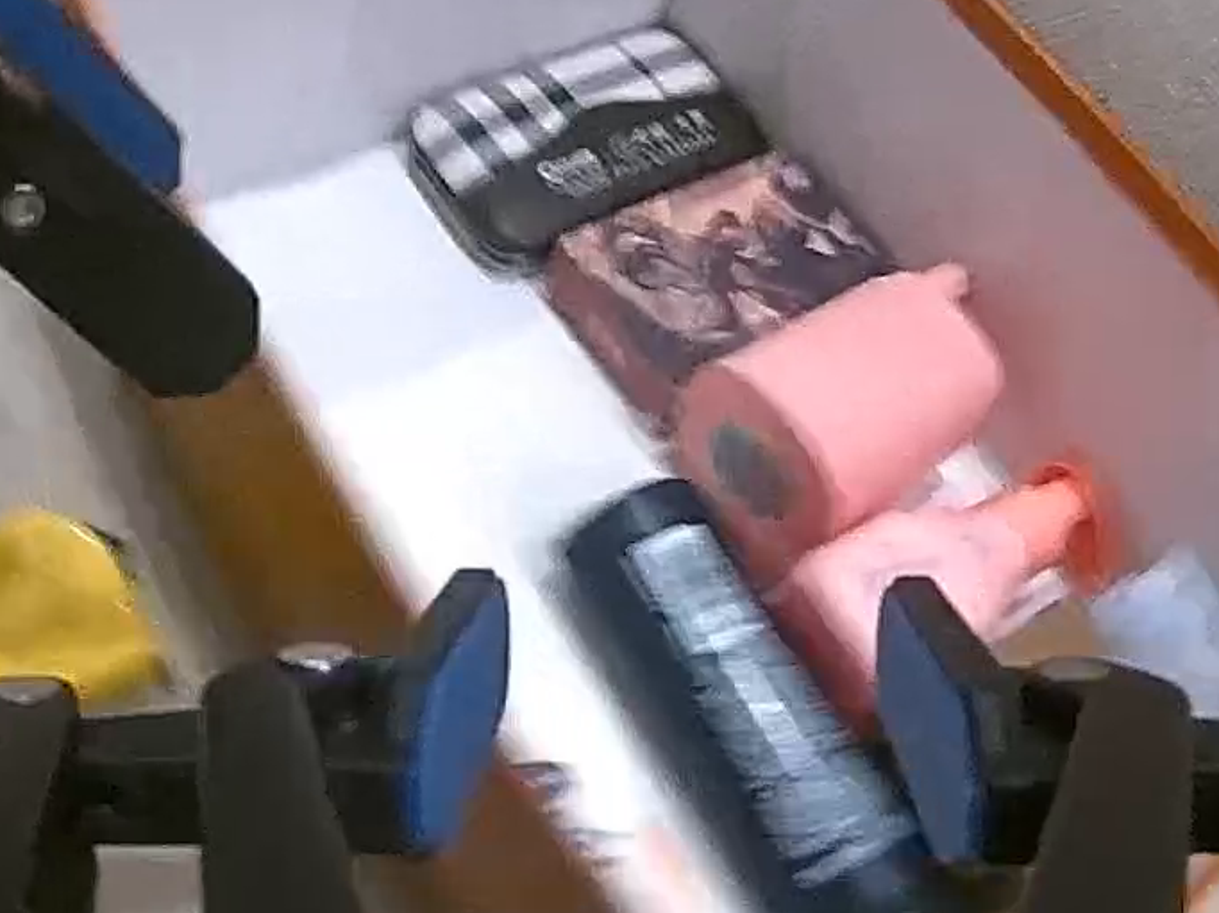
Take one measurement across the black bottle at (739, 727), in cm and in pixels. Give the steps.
Real span ≈ 3.9 cm
Endpoints: (672, 772), (812, 680)
Apparent span = √((812 - 672)² + (772 - 680)²) = 168 px
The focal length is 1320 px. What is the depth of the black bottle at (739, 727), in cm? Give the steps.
Distance from the camera = focal length × real span / apparent span = 1320 × 3.9 / 168 = 30.6 cm
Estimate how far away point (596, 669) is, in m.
0.31
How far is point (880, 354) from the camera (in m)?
0.33
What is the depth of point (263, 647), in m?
0.30
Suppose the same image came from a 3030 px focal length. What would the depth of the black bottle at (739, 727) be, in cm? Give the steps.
Distance from the camera = focal length × real span / apparent span = 3030 × 3.9 / 168 = 70.3 cm
